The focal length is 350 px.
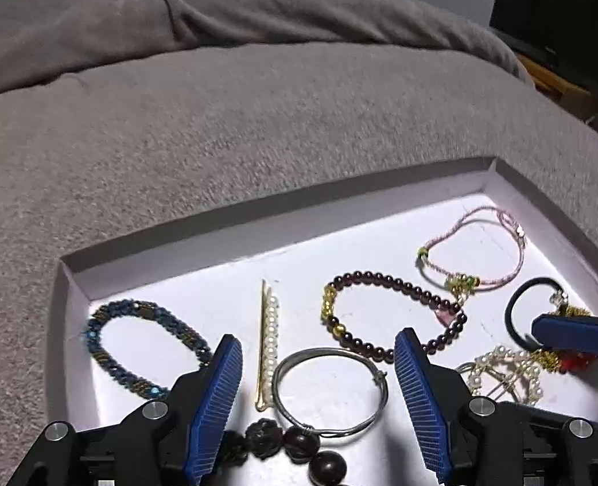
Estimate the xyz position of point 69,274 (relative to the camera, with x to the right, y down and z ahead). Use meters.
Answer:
(-0.116, 0.015, 0.150)

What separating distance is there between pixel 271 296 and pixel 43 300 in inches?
5.41

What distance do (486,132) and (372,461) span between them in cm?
36.0

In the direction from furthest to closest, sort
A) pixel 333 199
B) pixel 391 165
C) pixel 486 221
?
pixel 391 165, pixel 486 221, pixel 333 199

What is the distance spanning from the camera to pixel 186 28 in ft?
1.584

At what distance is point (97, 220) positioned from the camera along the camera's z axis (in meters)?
0.215

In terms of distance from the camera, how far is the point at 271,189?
9.51 inches

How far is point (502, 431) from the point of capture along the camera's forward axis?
6.2 centimetres

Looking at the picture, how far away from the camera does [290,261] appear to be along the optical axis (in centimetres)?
19.5

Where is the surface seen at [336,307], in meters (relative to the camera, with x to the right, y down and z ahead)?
(0.019, 0.032, 0.176)

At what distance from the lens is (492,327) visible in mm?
166

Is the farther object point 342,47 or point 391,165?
point 342,47

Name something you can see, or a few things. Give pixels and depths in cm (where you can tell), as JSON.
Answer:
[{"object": "blue bead bracelet", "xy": [141, 345]}, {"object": "pearl bar clip", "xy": [268, 338], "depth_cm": 16.1}, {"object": "pearl ring hair clip", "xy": [505, 379]}, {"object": "white shallow tray", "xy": [182, 240], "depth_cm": 17.3}, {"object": "silver wire bangle", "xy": [329, 393]}]

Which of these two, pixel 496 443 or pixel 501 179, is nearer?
pixel 496 443

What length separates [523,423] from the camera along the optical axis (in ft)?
0.222

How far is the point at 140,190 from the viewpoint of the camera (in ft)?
0.782

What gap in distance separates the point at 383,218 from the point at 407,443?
137 mm

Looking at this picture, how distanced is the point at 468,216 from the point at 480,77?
441mm
